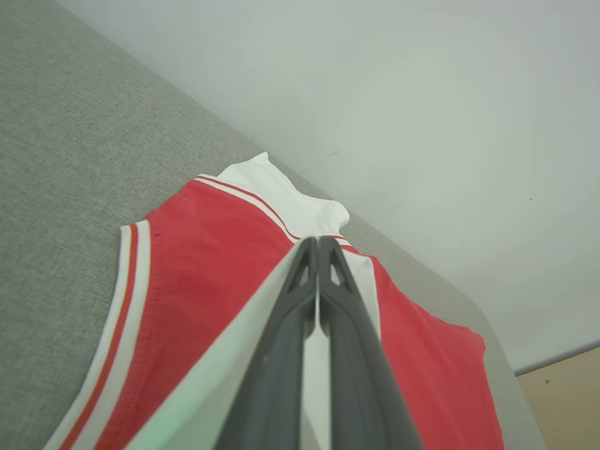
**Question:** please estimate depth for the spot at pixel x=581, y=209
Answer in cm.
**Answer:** That's 60.6 cm.

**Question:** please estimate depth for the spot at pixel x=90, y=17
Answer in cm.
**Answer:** That's 41.3 cm.

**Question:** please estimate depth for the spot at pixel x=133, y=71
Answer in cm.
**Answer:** That's 29.0 cm.

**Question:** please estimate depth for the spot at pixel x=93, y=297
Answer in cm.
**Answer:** That's 14.7 cm.

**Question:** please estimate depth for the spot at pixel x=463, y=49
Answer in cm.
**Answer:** That's 43.1 cm.

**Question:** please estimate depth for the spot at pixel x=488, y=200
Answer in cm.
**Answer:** That's 59.9 cm.

